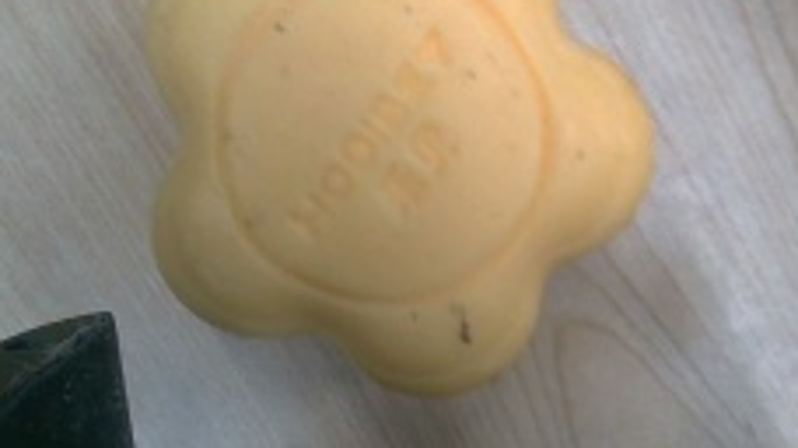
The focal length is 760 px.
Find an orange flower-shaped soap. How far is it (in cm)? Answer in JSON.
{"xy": [397, 134], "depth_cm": 8.0}
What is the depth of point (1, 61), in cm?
11.5
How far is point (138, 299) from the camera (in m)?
0.12
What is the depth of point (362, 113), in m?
0.08
